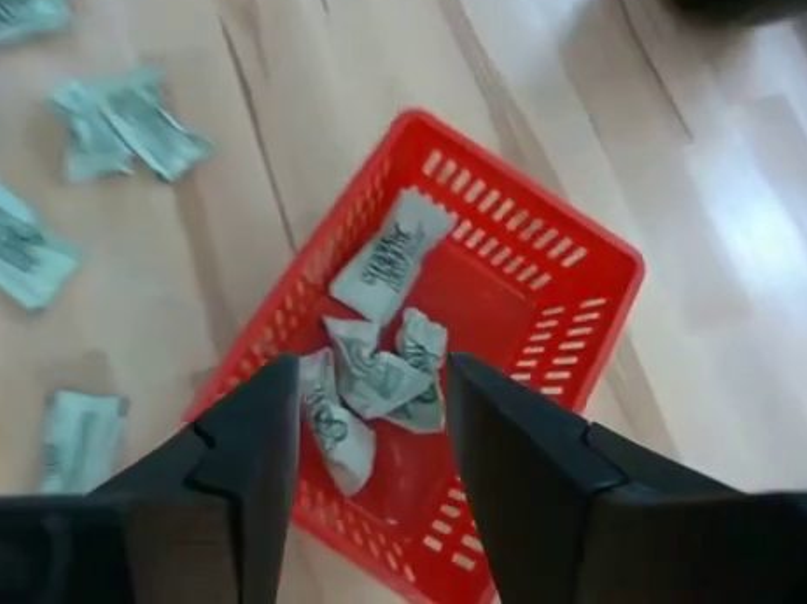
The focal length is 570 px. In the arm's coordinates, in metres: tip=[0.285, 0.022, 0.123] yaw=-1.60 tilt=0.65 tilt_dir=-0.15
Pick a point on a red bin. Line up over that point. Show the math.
Red bin: at (555, 316)
Spot straight below the gripper: (328, 420)
Gap right in the picture ~ 0.101 m
Gap up in the picture ~ 0.046 m
Picture right, in the arm's axes = (cos(yaw), sin(yaw)) = (cos(-1.60), sin(-1.60)) = (-0.029, -1.000)
Picture up, in the arm's axes = (-sin(yaw), cos(yaw)) = (1.000, -0.029)
Move = gap right * picture right + gap up * picture up = 0.101 * (-0.029, -1.000) + 0.046 * (1.000, -0.029) = (0.043, -0.102) m
New position = tip + move = (0.285, 0.022) + (0.043, -0.102) = (0.328, -0.080) m
Length of the move = sqrt(0.043**2 + (-0.102)**2) = 0.111 m
Lined up already (within 0.02 m)? 0.111 >= 0.02, so no
